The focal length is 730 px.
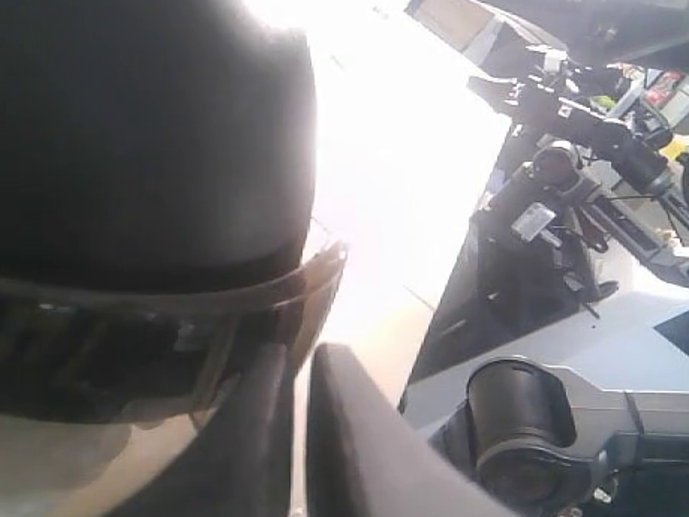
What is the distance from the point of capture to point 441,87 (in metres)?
1.57

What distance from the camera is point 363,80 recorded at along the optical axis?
1.32 meters

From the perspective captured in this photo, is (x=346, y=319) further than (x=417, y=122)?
No

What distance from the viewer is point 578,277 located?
143.7cm

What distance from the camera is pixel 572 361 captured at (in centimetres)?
145.7

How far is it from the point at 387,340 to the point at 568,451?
28.0 centimetres

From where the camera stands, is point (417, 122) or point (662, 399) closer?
point (662, 399)

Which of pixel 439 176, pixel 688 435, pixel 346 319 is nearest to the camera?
pixel 688 435

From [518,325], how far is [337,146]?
2.118ft

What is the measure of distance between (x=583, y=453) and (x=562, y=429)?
0.83 inches

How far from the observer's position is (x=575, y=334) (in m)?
1.46

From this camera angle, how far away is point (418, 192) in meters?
1.09

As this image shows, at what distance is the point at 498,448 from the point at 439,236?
20.76 inches

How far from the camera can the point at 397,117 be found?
4.203 ft

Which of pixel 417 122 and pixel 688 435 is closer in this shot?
pixel 688 435

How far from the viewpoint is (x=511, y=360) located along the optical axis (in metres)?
0.57

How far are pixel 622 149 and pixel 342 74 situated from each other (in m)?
0.47

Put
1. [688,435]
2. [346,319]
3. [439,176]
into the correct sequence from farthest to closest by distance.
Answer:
[439,176] → [346,319] → [688,435]

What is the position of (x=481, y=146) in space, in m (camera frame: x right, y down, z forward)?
(0.262, -0.216, 1.424)

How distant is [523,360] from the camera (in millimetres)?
578

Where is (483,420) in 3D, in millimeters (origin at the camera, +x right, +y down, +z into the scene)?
(99, 116, 541)

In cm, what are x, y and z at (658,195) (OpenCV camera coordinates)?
(46.9, -9.5, 114.1)

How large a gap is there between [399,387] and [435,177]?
0.53 metres
